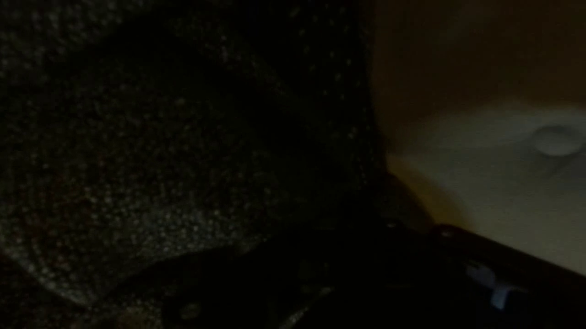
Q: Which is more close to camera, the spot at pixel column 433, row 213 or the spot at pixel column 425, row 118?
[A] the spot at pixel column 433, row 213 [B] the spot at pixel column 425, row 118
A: B
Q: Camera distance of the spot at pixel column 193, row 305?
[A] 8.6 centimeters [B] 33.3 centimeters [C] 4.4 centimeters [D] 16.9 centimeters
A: A
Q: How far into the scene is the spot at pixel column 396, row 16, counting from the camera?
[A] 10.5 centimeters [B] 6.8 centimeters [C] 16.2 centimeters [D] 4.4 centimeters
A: C
